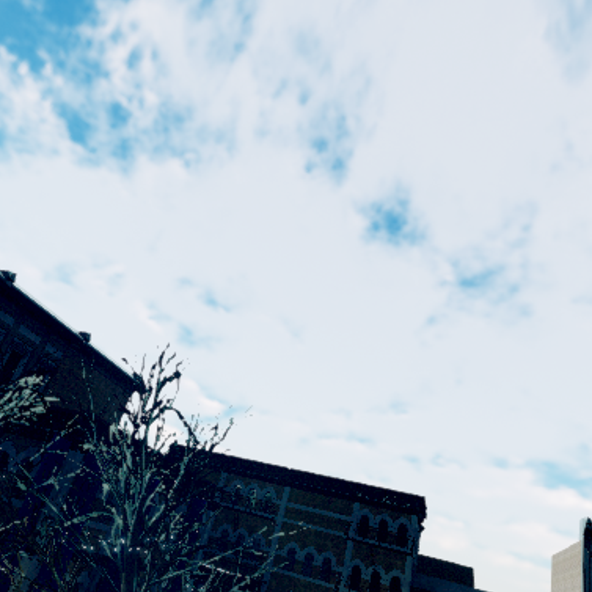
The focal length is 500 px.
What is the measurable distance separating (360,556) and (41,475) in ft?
61.0

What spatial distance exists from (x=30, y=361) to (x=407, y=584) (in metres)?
20.5

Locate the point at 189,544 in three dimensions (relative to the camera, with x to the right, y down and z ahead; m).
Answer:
(-4.10, 9.50, 18.51)

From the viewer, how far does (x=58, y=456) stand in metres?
13.1

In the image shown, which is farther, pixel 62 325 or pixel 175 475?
pixel 62 325

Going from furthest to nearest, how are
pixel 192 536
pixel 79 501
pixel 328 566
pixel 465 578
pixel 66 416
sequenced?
1. pixel 465 578
2. pixel 328 566
3. pixel 192 536
4. pixel 66 416
5. pixel 79 501

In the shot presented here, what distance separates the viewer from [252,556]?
26.9m

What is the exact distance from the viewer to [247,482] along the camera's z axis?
28.9 m

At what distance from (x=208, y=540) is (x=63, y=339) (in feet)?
47.0

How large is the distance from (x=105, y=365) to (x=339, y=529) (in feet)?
49.2

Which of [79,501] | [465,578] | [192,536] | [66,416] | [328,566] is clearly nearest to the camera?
[79,501]

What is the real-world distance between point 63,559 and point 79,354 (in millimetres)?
12103

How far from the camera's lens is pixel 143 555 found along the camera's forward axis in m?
17.3

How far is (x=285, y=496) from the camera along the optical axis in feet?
91.5

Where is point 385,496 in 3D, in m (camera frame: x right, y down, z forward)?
(4.71, 10.87, 26.83)

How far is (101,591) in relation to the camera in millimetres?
14476

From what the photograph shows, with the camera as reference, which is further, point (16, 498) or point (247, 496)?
point (247, 496)

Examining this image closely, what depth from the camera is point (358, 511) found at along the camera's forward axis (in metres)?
26.8

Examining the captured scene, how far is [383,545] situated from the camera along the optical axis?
25.6 metres

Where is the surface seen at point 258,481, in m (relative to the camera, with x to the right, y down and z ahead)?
(-2.28, 10.94, 28.86)

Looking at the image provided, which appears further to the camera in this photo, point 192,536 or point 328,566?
point 328,566

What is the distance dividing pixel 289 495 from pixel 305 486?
107cm

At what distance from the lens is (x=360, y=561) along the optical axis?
83.5 ft
